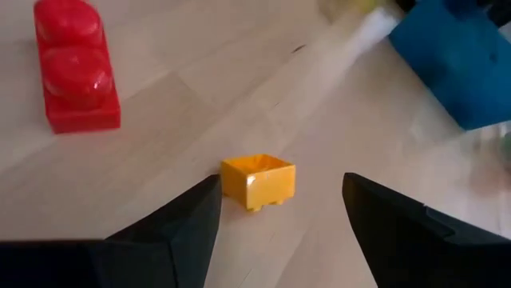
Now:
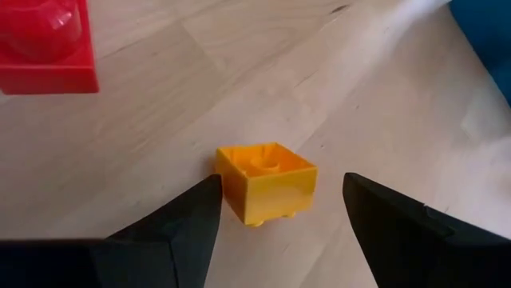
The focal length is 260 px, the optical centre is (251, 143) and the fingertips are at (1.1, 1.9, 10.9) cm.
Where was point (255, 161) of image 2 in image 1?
[250, 165]
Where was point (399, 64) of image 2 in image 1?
[352, 86]
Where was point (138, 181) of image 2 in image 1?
[157, 190]
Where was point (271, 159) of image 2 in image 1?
[261, 163]
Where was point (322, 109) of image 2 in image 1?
[293, 126]
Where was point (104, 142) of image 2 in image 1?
[128, 163]
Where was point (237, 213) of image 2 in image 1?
[240, 201]
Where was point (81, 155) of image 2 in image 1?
[112, 174]
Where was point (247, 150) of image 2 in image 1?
[244, 159]
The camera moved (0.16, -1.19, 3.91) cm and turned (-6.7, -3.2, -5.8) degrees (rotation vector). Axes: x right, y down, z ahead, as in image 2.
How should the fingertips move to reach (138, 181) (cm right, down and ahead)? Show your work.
Same point in image 1: (157, 190)
Lens distortion: small
Corrected for the turn = (157, 190) rotated by (6.7, 3.2, 5.8) degrees = (172, 150)
Shift in x = 172 − 138 = 34 px
Pixels from centre = 172 − 251 = -79 px
Depth = (focal length × move right − pixels from centre × move ahead) / shift = (260 × 0.16 − (-79) × 3.91) / 34 = (41.6 − (-308.89)) / 34 = 350.49 / 34 = 10.3 cm
Right of the camera = (x − centre x) × depth / focal length = (138 − 251) × 10.3 / 260 = -4.5 cm
Down from the camera = (y − centre y) × depth / focal length = (181 − 143) × 10.3 / 260 = 1.5 cm
From the fingertips = (right, down, depth) − fingertips = (-4.5, 1.5, 10.3) − (1.1, 1.9, 10.9) = (-5.6, -0.4, -0.6) cm
Would closing now pinch that exact spot? no
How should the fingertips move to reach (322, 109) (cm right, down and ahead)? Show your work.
Same point in image 1: (293, 126)
Lens distortion: small, but the parallax is too slight for a reliable depth
Depth by eye ≈ 17.1 cm
Right of the camera = (x − centre x) × depth / focal length = (322 − 251) × 17.1 / 260 = 4.7 cm
Down from the camera = (y − centre y) × depth / focal length = (109 − 143) × 17.1 / 260 = -2.2 cm
From the fingertips = (right, down, depth) − fingertips = (4.7, -2.2, 17.1) − (1.1, 1.9, 10.9) = (3.6, -4.1, 6.2) cm
Would closing now pinch that exact spot? no
